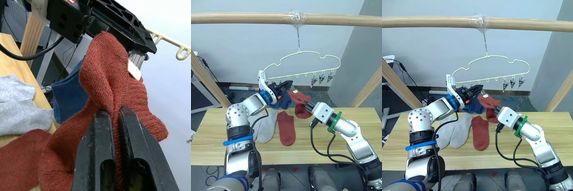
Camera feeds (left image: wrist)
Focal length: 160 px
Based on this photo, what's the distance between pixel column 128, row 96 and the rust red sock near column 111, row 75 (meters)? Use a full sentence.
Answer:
The estimated distance from the rust red sock near column 111, row 75 to pixel column 128, row 96 is 0.020 meters.
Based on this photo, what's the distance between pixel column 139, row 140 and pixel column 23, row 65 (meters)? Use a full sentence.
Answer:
The estimated distance from pixel column 23, row 65 to pixel column 139, row 140 is 0.447 meters.
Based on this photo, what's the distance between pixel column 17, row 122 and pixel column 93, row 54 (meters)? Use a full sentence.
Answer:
The estimated distance from pixel column 93, row 54 to pixel column 17, row 122 is 0.242 meters.
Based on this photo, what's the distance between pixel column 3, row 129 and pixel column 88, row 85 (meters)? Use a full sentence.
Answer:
The estimated distance from pixel column 88, row 85 to pixel column 3, row 129 is 0.236 meters.
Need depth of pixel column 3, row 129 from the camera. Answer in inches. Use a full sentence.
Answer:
Along the camera's viewing axis, pixel column 3, row 129 is 10.4 inches out.
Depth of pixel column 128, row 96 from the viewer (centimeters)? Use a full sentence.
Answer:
From the lens, pixel column 128, row 96 is about 11.3 centimeters away.
